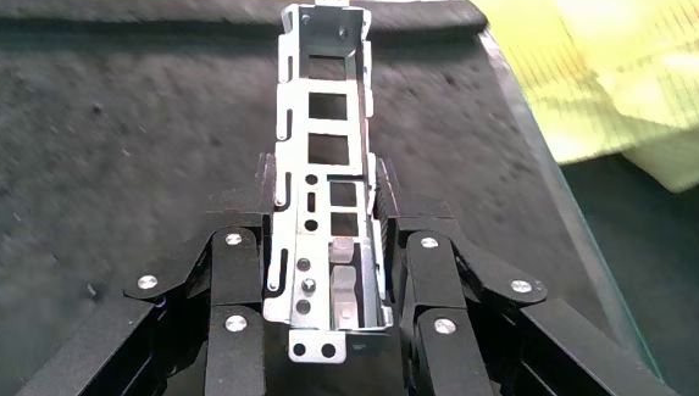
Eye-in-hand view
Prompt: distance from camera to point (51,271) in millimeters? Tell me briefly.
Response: The camera is 150 mm from point (51,271).

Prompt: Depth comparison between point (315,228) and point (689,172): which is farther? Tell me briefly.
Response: Looks like point (689,172).

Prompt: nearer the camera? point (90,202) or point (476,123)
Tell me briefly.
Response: Point (90,202).

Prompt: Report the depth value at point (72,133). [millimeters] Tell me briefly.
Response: Close to 176 mm.

